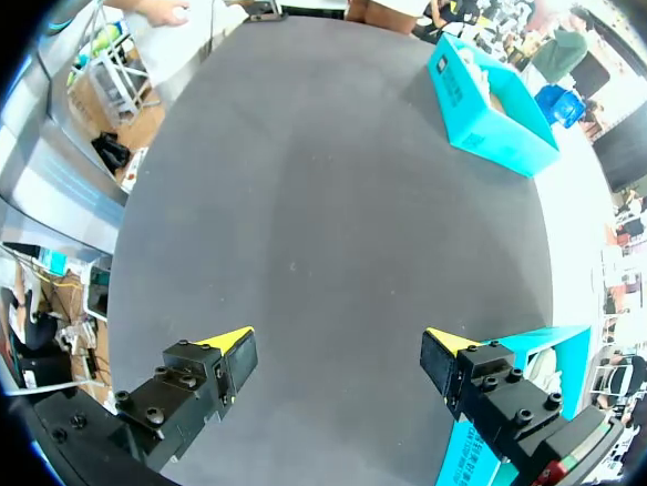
Distance of the point at <403, 289> from the lens in millimetres? Answer in JSON. -> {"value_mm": 338}
For this image, determine the depth of the point at <285, 263>. Measure in millimetres. Answer in JSON. -> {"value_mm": 332}
How much farther from the camera is the point at <235, 108> than the point at <360, 405> in millimetres? Answer in JSON. -> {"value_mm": 114}
distance camera the point at <358, 202>
Measure in millimetres. Answer in JSON. -> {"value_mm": 367}
what is distance of the point at <483, 191> to the camera
Measure in millimetres. Answer in JSON. -> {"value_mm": 406}
How far is the point at <440, 242> from where the picture was taken in millimetres? Answer in JSON. -> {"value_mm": 364}
